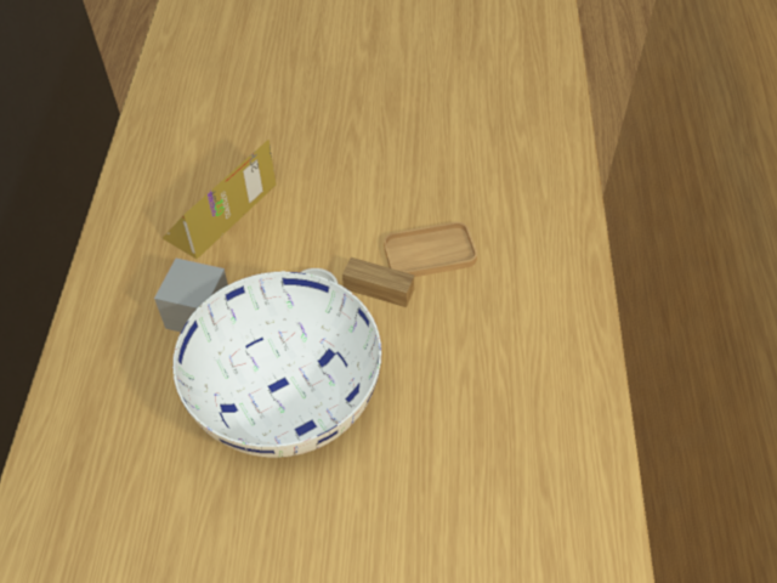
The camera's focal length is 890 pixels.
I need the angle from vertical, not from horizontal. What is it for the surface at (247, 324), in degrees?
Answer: 34 deg
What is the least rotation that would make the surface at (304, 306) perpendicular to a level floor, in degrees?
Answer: 28 deg
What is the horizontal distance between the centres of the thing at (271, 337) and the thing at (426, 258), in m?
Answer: 0.239 meters
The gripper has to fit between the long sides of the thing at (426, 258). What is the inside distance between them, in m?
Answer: 0.054 meters
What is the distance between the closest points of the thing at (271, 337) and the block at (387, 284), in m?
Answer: 0.063 meters
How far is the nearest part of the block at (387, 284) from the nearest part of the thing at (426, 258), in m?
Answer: 0.009 meters
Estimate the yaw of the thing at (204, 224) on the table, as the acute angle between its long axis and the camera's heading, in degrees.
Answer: 36 deg
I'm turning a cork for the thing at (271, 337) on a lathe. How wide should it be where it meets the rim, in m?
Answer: 0.188 meters
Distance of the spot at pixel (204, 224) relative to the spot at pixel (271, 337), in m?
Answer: 0.159 meters
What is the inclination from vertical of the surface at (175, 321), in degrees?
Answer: 0 deg
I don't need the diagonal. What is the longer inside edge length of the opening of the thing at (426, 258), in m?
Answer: 0.093 meters
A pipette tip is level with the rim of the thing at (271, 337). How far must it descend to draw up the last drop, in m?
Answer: 0.078 meters
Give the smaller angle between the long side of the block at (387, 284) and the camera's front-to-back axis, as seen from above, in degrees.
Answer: 69 deg
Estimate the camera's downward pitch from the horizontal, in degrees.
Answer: 53 deg
